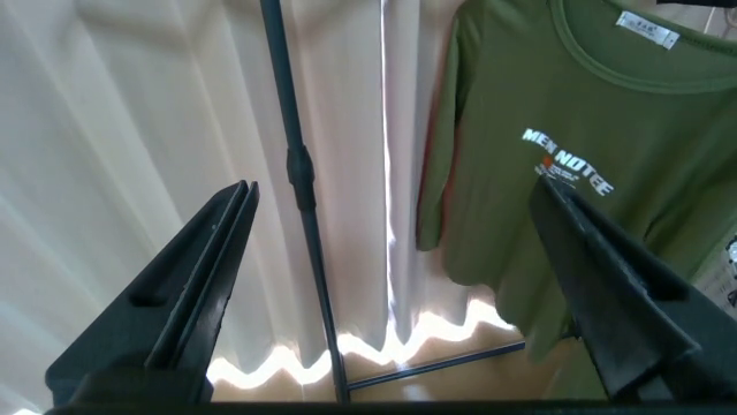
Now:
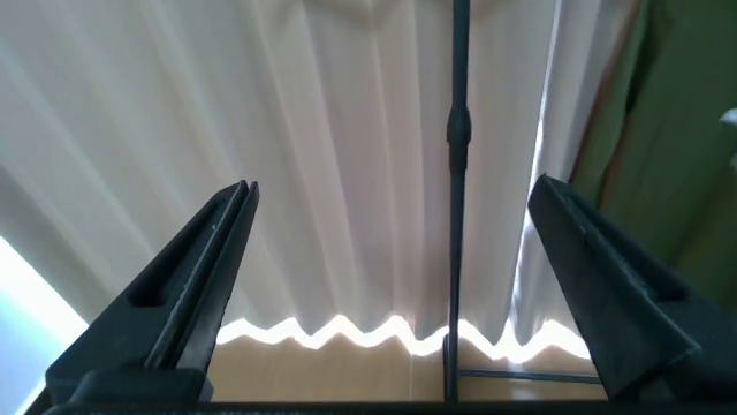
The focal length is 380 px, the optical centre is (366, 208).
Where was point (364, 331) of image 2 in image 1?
[247, 371]
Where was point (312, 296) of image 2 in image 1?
hidden
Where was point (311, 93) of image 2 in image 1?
[126, 133]
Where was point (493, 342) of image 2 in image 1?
[379, 349]
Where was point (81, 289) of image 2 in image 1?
out of view
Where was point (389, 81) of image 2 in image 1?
[222, 111]
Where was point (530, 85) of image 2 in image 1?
[368, 108]
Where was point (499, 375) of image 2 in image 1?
[387, 379]
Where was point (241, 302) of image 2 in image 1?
hidden
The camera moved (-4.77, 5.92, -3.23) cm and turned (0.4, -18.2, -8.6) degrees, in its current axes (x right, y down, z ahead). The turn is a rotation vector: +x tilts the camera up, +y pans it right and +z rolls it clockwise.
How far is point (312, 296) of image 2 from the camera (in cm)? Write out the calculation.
In image 1: hidden, so can't triangulate
Depth by eye ≈ 111.3 cm
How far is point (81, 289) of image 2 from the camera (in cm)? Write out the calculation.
In image 1: out of view, so can't triangulate
Depth by eye ≈ 117.6 cm
